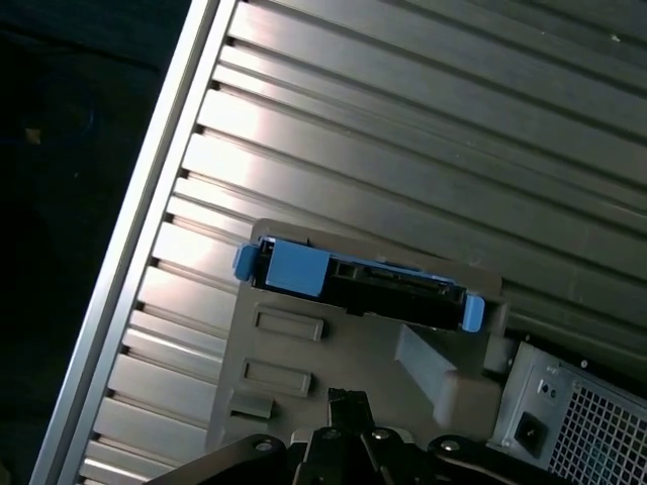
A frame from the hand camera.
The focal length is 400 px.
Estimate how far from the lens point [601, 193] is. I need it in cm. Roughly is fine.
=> about 35 centimeters
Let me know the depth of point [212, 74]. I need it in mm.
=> about 338 millimeters
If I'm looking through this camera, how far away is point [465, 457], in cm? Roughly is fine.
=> about 10 centimeters
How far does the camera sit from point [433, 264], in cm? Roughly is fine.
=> about 34 centimeters
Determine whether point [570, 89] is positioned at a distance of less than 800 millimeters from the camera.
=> yes
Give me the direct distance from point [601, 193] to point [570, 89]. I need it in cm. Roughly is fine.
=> about 10 centimeters
